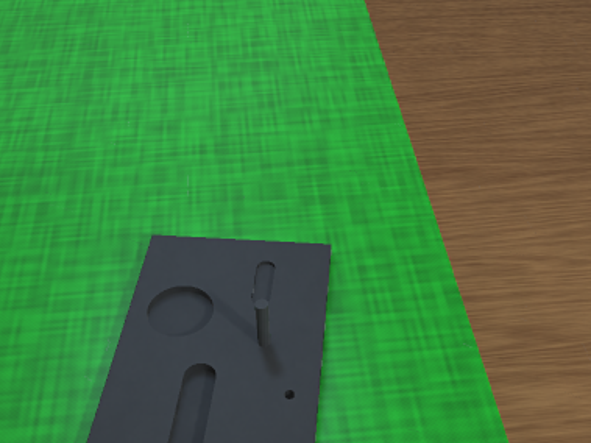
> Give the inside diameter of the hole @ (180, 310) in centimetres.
4.1 centimetres
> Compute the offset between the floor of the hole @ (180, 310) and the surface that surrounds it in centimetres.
0.6 centimetres
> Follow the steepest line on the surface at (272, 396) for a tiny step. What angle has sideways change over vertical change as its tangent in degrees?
90 deg
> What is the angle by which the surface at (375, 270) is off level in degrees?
0 deg
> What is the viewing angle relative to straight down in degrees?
47 deg
